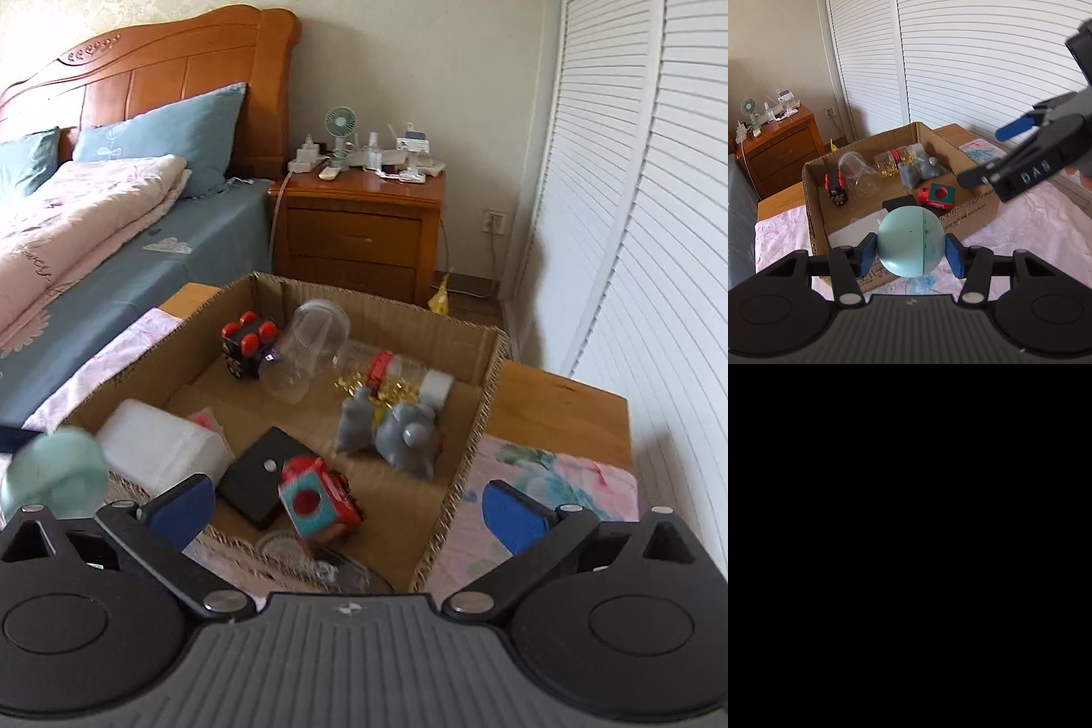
Prompt: the ball near (911, 242) vs the spot at pixel (778, 180), which is further away
Response: The spot at pixel (778, 180).

Prompt: the spot at pixel (842, 310) vs the spot at pixel (857, 105), which is further away
Response: The spot at pixel (857, 105).

Prompt: the spot at pixel (866, 45) vs the spot at pixel (934, 326), which is further away
Response: The spot at pixel (866, 45).

Prompt: the spot at pixel (826, 169) vs the spot at pixel (795, 174), which is further away
Response: The spot at pixel (795, 174).

Prompt: Let me check the distance from the spot at pixel (842, 310) to the spot at pixel (857, 105).
Response: ~140.7 cm.

Prompt: How far would I have to move to get from the ball near (911, 242) to the spot at pixel (778, 180) in a straight line?
Response: ~115.0 cm.

